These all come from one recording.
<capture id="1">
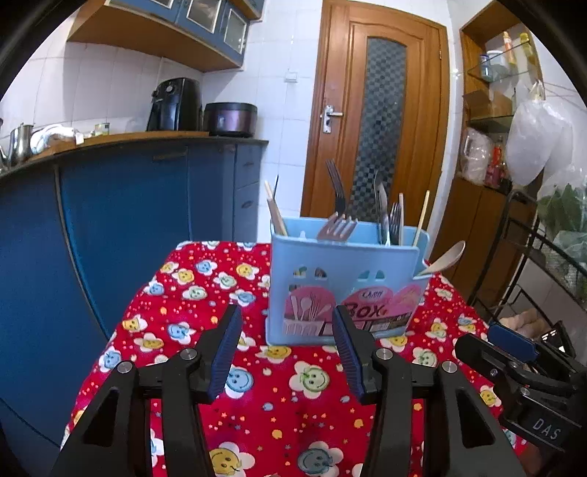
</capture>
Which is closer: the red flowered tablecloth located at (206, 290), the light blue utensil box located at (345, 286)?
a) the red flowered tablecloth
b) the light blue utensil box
b
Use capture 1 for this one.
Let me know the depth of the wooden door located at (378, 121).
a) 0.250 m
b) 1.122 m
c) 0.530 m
b
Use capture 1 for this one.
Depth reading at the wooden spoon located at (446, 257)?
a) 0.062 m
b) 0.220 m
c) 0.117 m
b
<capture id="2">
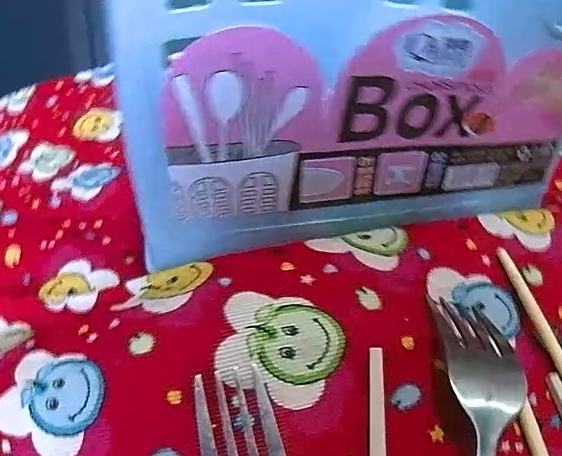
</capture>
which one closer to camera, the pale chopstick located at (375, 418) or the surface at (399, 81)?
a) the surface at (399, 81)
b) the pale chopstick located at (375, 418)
b
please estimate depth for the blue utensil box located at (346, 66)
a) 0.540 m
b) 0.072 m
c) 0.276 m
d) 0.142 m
d
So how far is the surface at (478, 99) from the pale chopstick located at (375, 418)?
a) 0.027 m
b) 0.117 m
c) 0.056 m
b
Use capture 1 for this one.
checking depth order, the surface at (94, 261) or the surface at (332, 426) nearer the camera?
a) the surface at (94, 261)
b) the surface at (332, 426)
b
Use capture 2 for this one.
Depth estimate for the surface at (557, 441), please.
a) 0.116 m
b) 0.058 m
a
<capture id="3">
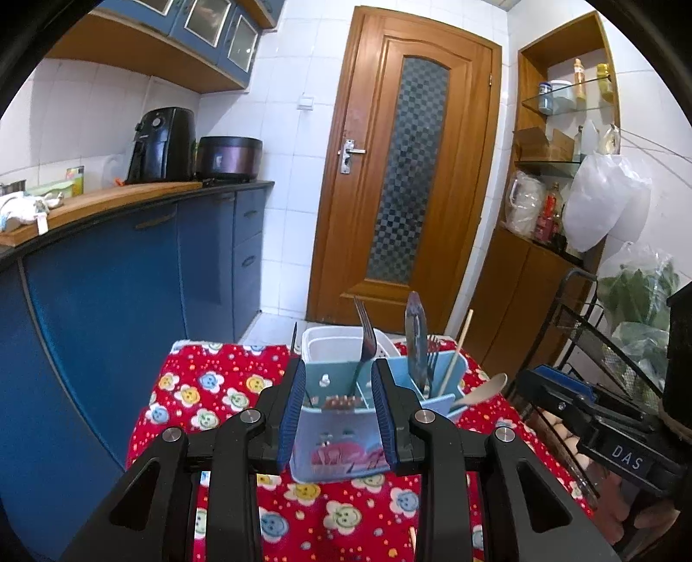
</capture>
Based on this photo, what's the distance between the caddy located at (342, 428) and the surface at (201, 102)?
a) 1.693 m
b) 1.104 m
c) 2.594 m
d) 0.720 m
a
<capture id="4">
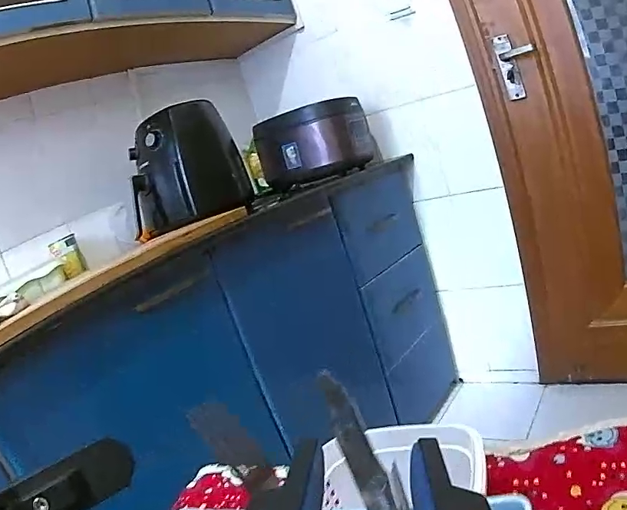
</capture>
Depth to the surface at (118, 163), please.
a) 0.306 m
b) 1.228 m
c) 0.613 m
b
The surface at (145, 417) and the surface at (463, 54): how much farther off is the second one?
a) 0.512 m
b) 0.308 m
a
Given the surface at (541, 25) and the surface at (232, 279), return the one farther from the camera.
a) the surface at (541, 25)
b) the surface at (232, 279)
a
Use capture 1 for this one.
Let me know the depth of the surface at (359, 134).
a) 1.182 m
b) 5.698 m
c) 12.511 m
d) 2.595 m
a
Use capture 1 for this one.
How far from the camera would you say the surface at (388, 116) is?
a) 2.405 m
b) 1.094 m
b
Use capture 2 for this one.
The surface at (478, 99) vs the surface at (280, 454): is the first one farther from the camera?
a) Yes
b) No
a
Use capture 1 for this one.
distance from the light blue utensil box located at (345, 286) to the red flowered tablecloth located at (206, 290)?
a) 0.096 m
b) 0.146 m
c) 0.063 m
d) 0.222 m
d
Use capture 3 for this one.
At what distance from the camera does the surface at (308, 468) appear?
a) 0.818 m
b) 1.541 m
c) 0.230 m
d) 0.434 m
c
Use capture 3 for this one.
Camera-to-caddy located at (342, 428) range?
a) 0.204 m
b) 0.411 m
a
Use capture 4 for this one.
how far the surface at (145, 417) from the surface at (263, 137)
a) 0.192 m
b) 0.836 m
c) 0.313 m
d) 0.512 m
b
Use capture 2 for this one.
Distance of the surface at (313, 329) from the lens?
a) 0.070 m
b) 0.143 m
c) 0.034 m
b
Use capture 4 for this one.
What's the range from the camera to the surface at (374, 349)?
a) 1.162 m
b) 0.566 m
a
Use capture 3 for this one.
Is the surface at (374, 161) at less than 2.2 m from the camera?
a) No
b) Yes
b
